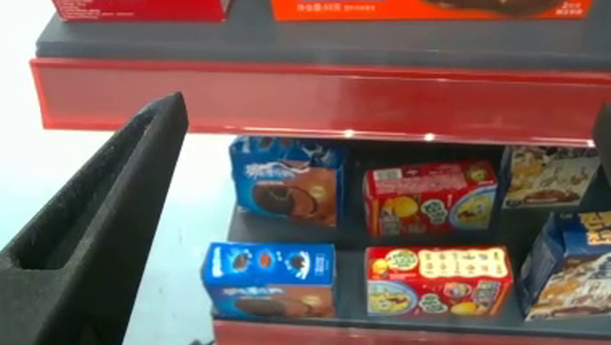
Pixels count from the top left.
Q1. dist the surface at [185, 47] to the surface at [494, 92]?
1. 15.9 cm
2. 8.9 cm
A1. 1

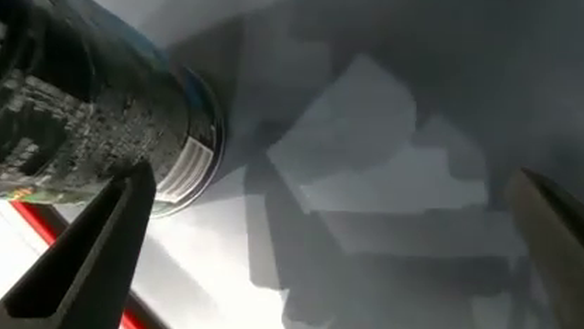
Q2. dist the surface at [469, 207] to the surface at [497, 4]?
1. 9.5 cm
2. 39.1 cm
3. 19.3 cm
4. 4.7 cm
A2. 1

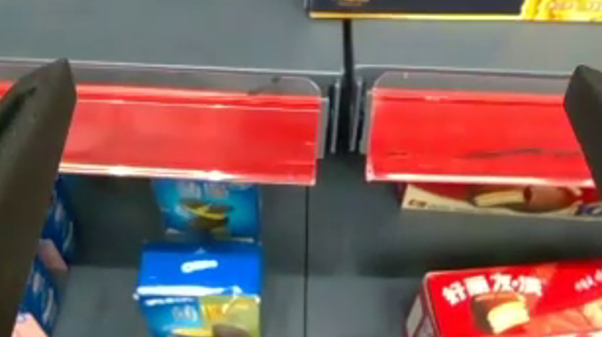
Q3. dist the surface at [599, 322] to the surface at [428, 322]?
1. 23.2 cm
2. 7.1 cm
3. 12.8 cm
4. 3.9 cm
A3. 3

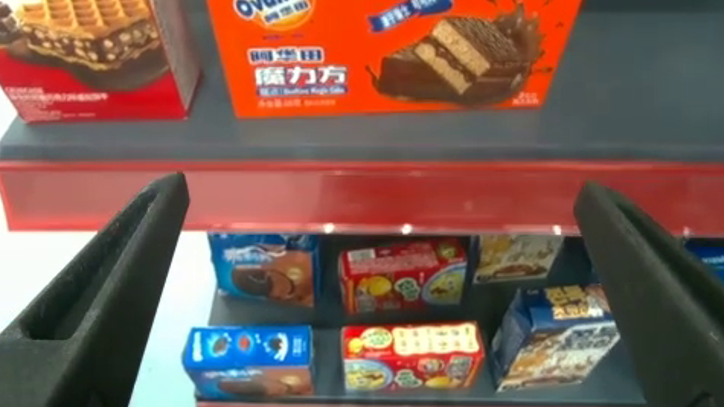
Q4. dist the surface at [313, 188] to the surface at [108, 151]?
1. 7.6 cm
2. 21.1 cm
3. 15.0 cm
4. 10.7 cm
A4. 4

